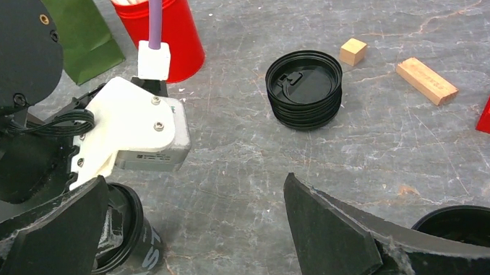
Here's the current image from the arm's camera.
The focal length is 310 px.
breadth of the small pale wooden block at 415,73: 30 millimetres
length (the small pale wooden block at 415,73): 75 millimetres
